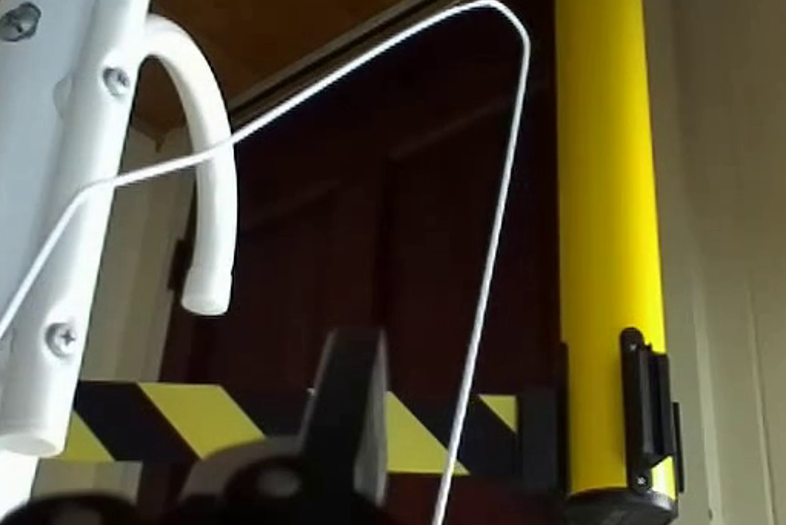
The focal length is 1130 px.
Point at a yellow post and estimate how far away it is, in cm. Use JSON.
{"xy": [620, 491], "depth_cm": 62.4}
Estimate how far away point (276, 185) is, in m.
1.927
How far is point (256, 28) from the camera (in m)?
1.982
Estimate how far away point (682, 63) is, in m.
1.393
